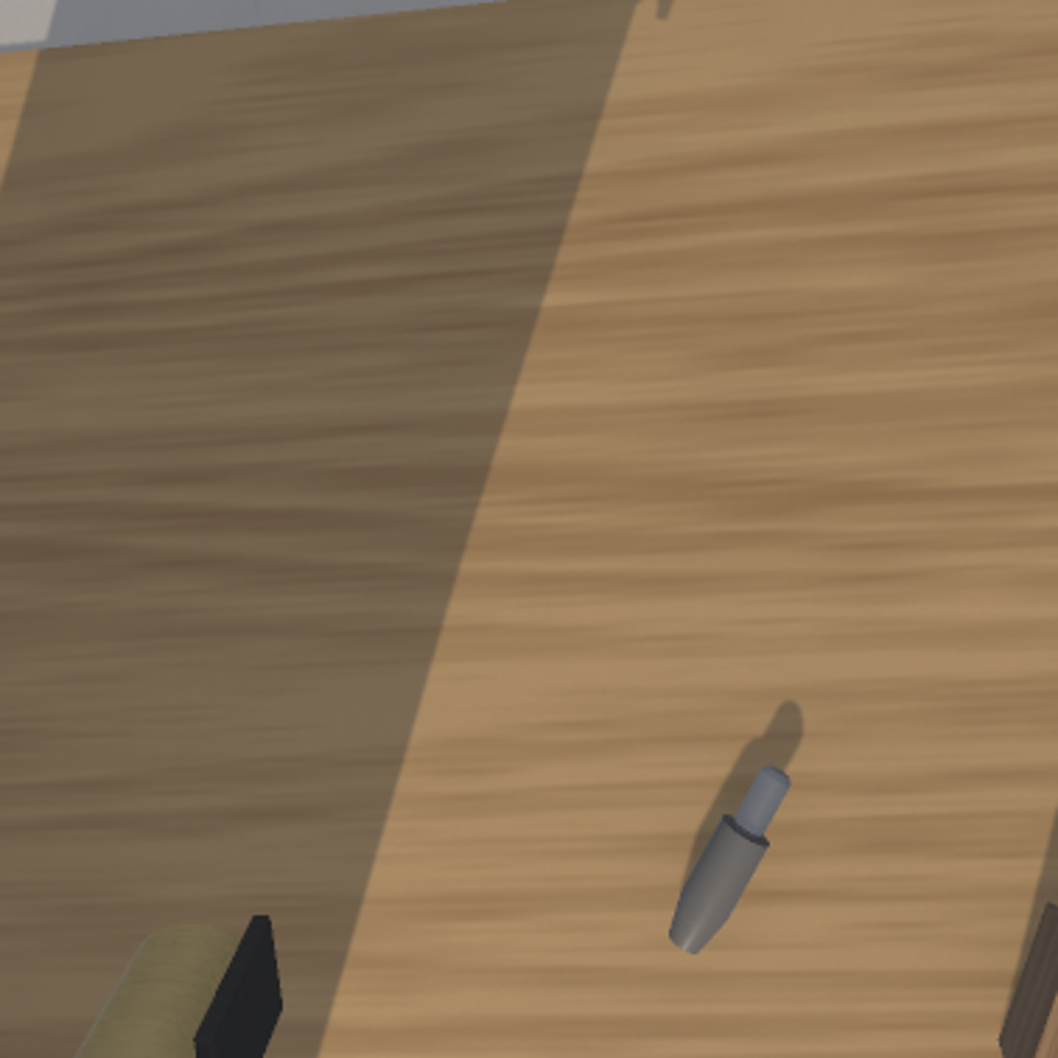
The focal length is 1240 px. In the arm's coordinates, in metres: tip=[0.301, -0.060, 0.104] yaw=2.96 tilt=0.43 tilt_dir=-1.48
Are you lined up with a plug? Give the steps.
Plug: pixel (726, 863)
Where the gripper would land: (762, 799)
Gap right in the picture ≈ -0.006 m
Gap up in the picture ≈ -0.009 m
Picture right, in the arm's axes = (cos(yaw), sin(yaw)) = (cos(2.96), sin(2.96)) = (-0.984, 0.181)
Picture up, in the arm's axes = (-sin(yaw), cos(yaw)) = (-0.181, -0.984)
Move = gap right · picture right + gap up · picture up = -0.006 · (-0.984, 0.181) + (-0.009) · (-0.181, -0.984) = (0.008, 0.008) m
Target = tip + move = (0.301, -0.060) + (0.008, 0.008) = (0.309, -0.052) m
Length of the move = √(0.008² + 0.008²) = 0.011 m
Lined up (within 0.02 m)? 0.011 < 0.02, so yes
